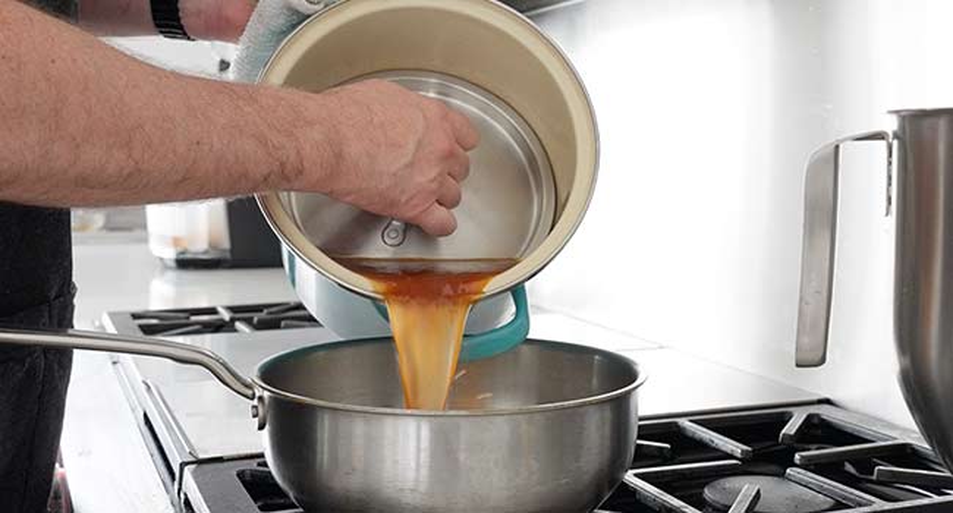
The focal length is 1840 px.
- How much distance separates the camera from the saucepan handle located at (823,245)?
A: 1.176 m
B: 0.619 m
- A
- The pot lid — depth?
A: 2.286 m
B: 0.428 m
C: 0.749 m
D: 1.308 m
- D
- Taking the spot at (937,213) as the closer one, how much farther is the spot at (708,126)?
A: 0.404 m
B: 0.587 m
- B
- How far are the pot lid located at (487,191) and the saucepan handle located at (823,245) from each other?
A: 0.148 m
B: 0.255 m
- B
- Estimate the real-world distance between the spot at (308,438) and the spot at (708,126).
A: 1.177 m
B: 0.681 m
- B
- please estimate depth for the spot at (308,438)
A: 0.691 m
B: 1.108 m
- B
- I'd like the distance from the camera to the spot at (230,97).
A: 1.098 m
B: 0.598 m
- A
